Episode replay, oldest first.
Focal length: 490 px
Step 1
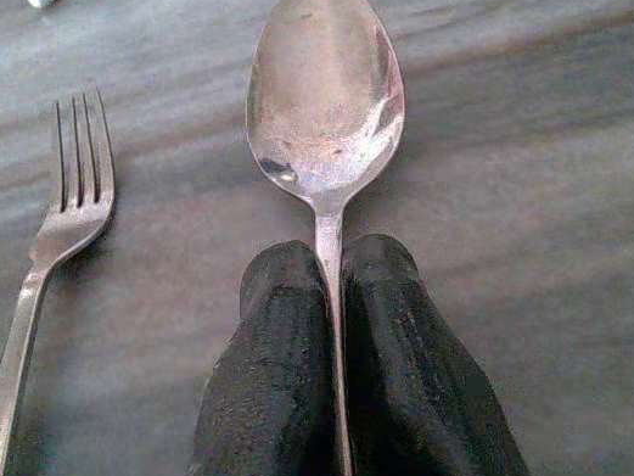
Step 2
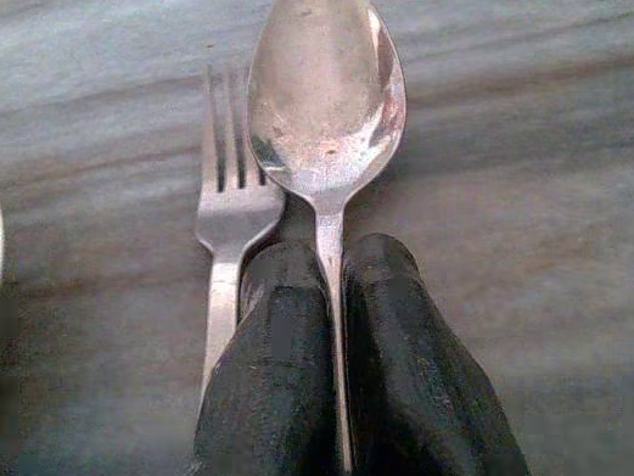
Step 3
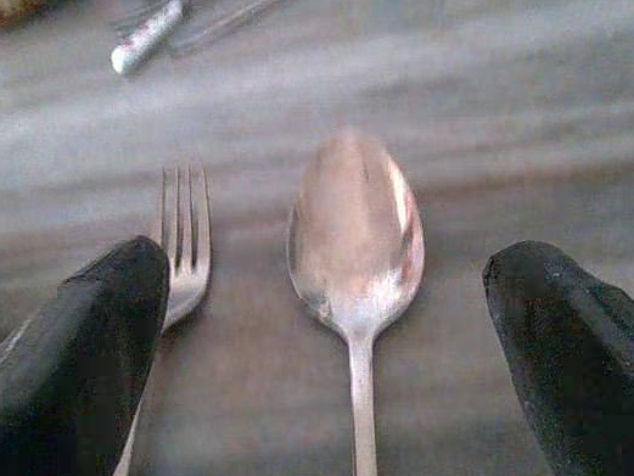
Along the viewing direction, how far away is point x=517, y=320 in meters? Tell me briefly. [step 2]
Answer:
The camera sees point x=517, y=320 at a depth of 0.093 metres.
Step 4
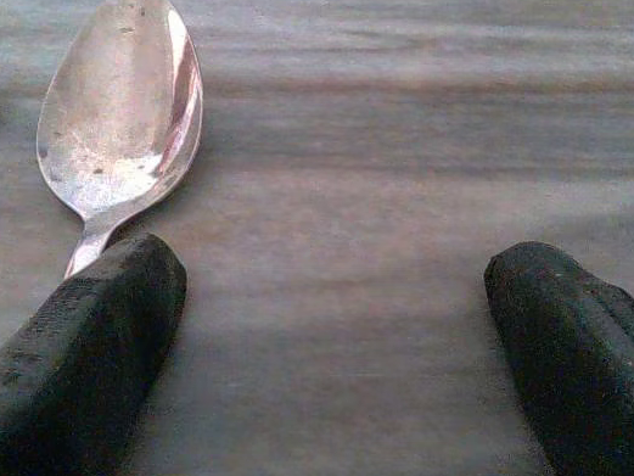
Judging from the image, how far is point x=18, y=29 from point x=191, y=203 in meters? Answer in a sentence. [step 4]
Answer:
Taking depth into account, point x=18, y=29 and point x=191, y=203 are 0.089 metres apart.
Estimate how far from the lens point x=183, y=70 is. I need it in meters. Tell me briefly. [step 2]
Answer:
The scene depth at point x=183, y=70 is 0.157 metres.
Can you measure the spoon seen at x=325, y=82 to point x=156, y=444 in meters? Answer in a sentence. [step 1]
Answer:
The straight-line distance between the spoon seen at x=325, y=82 and point x=156, y=444 is 0.091 metres.
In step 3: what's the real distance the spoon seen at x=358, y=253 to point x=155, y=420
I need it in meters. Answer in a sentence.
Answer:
From the spoon seen at x=358, y=253 to point x=155, y=420 it is 0.069 metres.
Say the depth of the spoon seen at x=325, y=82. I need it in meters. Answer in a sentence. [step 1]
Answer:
The range from the camera to the spoon seen at x=325, y=82 is 0.124 metres.
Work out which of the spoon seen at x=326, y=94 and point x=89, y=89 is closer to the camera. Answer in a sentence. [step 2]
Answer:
Between the spoon seen at x=326, y=94 and point x=89, y=89, the lens is nearest to the spoon seen at x=326, y=94.
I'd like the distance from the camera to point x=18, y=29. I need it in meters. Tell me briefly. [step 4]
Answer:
Point x=18, y=29 has a depth from the camera of 0.142 metres.
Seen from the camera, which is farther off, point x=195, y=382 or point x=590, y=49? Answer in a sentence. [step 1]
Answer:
Between point x=195, y=382 and point x=590, y=49, the one lying at greater depth is point x=590, y=49.
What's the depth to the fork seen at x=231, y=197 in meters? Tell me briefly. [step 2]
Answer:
The depth of the fork seen at x=231, y=197 is 0.118 metres.
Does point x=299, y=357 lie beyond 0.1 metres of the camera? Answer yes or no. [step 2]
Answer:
No.
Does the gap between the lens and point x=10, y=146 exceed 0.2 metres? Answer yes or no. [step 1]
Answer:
No.
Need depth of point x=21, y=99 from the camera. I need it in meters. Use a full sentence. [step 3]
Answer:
The distance between the camera and point x=21, y=99 comes out to 0.265 metres.
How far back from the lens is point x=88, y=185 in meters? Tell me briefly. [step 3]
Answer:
The scene depth at point x=88, y=185 is 0.193 metres.
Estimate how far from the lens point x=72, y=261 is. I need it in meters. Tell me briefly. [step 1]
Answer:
From the lens, point x=72, y=261 is about 0.121 metres away.
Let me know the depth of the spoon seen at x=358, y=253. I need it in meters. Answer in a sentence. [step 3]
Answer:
Relative to the camera, the spoon seen at x=358, y=253 sits at a depth of 0.140 metres.
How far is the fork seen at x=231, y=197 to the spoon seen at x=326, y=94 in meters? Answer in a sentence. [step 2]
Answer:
The estimated distance from the spoon seen at x=326, y=94 to the fork seen at x=231, y=197 is 0.036 metres.
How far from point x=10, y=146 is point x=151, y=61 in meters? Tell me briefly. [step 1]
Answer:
The distance separating point x=151, y=61 and point x=10, y=146 is roughly 0.057 metres.
